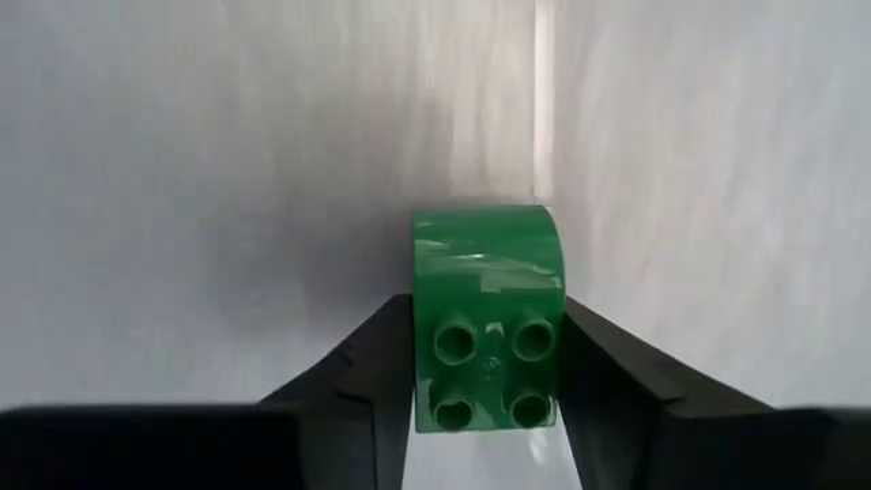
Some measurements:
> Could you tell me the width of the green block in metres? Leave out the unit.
0.030
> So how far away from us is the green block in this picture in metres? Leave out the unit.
0.090
